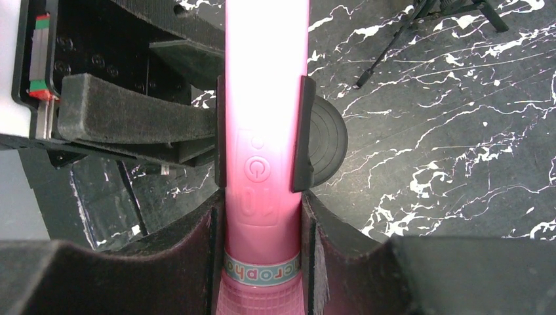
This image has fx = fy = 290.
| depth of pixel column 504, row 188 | 30.6 cm |
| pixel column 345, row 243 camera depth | 7.6 cm |
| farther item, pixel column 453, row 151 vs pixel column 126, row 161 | pixel column 453, row 151 |
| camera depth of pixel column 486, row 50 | 32.0 cm |
